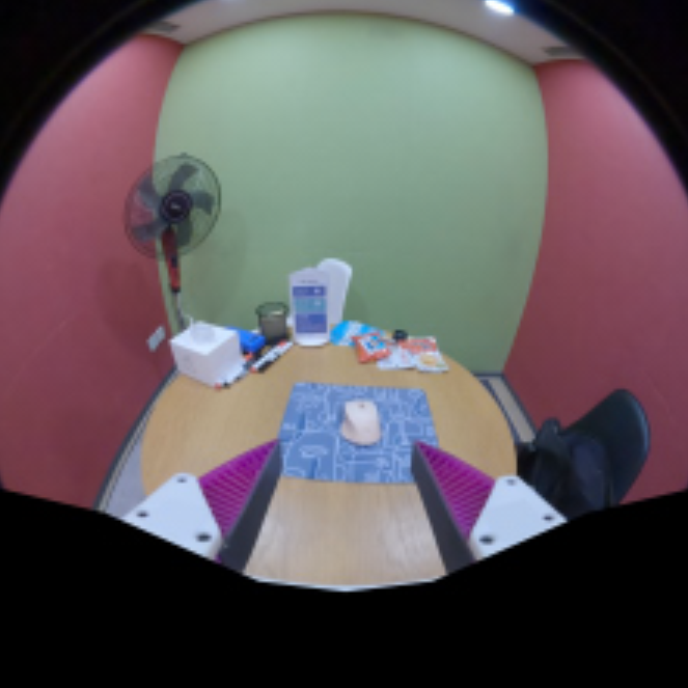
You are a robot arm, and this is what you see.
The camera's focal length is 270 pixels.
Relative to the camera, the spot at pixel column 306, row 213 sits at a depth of 128.9 cm.
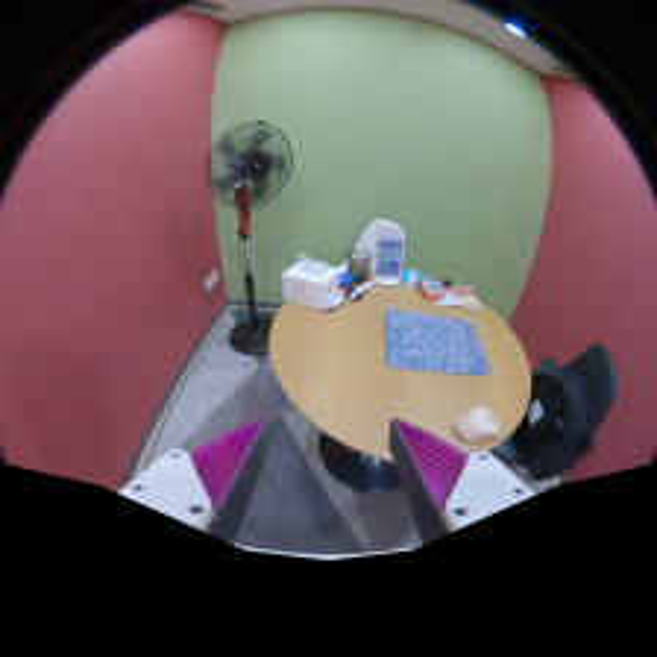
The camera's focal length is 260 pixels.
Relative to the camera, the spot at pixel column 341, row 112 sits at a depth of 109.6 cm.
